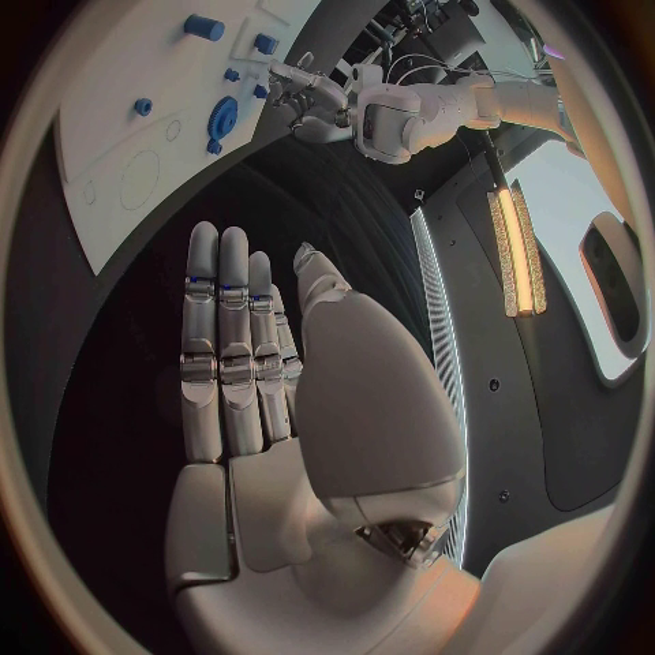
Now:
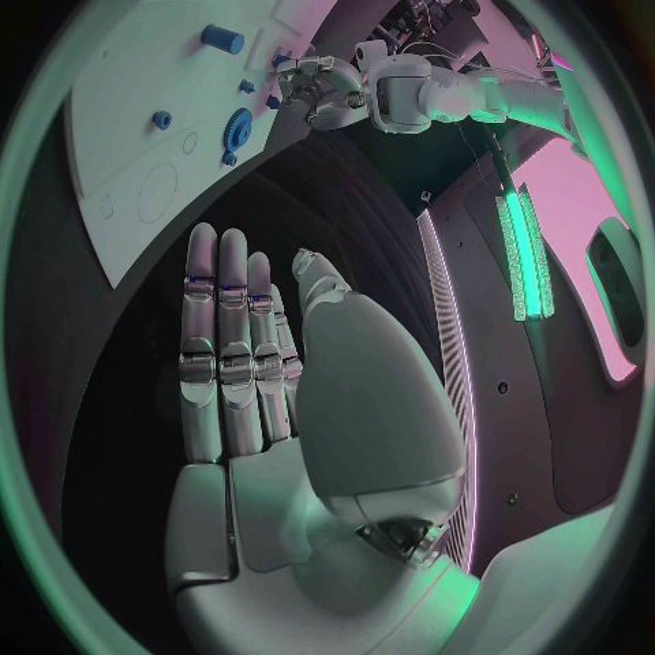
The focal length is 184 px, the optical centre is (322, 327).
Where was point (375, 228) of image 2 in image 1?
[367, 224]
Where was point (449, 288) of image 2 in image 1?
[441, 286]
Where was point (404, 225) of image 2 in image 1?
[397, 223]
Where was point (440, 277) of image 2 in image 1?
[431, 274]
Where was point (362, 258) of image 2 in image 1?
[353, 254]
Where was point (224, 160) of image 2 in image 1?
[209, 148]
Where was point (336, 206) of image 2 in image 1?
[327, 201]
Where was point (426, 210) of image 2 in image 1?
[419, 209]
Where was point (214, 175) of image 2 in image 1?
[199, 163]
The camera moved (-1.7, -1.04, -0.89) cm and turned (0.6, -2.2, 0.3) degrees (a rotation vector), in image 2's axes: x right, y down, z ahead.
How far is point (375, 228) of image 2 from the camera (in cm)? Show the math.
Same point in image 1: (367, 224)
Lens distortion: too large to triangulate
Depth by eye ≈ 138.1 cm
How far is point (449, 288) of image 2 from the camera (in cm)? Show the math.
Same point in image 1: (441, 286)
Lens distortion: too large to triangulate
Depth by eye ≈ 166.8 cm
